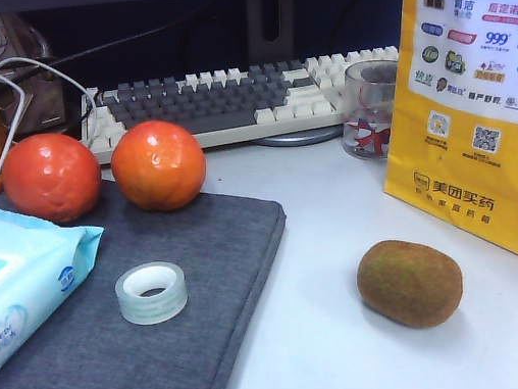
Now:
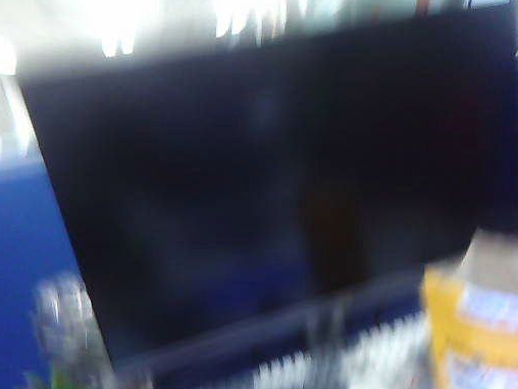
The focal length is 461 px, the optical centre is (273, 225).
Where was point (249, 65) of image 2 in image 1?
out of view
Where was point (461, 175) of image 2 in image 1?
out of view
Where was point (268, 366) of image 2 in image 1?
[197, 75]
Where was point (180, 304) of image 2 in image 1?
out of view
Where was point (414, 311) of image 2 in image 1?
[375, 41]
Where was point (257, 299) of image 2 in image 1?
out of view
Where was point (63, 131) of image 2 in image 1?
out of view
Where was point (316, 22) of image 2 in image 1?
out of view
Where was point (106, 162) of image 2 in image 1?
out of view
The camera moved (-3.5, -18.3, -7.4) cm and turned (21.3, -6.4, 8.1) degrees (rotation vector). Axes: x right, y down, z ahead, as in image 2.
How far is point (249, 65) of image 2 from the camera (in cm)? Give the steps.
Same point in image 1: out of view, so can't triangulate
Estimated depth ~ 52.1 cm
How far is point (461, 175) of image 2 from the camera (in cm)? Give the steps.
Same point in image 1: out of view, so can't triangulate
Estimated depth ~ 64.1 cm
